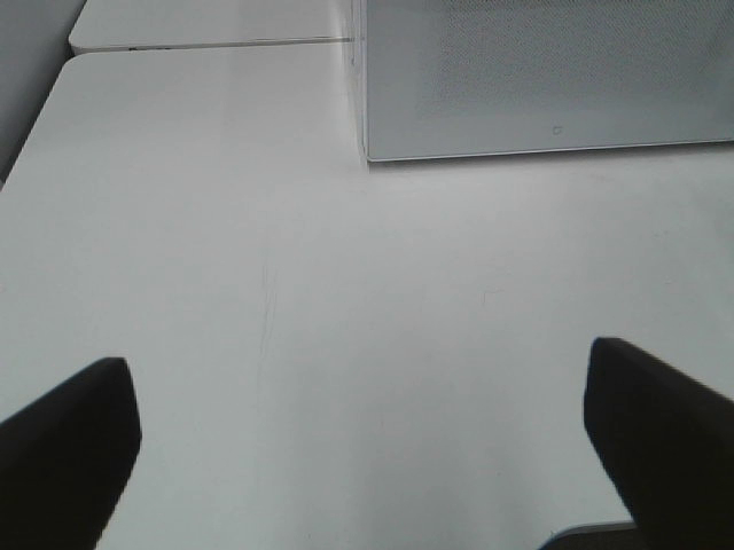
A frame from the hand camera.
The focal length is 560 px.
Query: What lateral offset separates the microwave @ (539,80) from the gripper's fingertips?
(A) left 15 centimeters
(B) right 15 centimeters
Result: (B)
Query: Is the gripper going to be short of the microwave @ (539,80) even after moving 70 centimeters in the direction it points?
(A) Yes
(B) No
Result: (B)
Query: Quick one: in the hand's frame, is the microwave @ (539,80) up or down from the tool line, and how far?
(A) up 4 centimeters
(B) down 4 centimeters
Result: (A)
